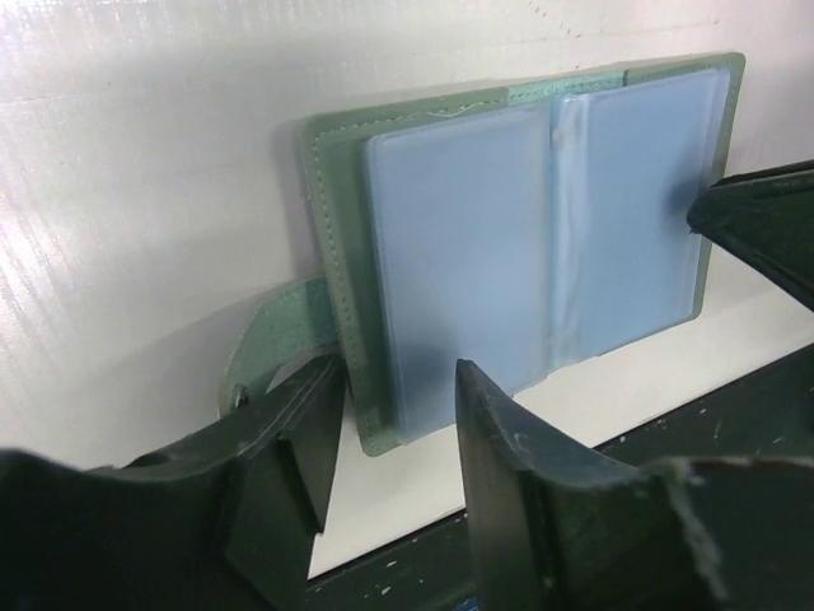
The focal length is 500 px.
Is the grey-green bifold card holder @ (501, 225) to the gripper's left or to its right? Right.
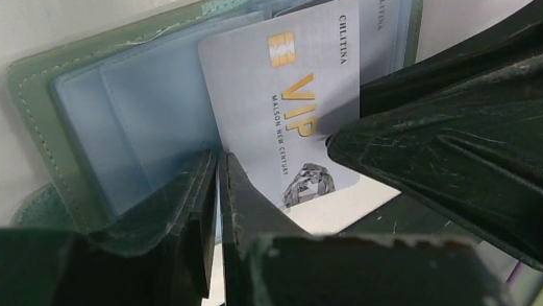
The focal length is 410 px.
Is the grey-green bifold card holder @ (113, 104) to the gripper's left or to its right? Left.
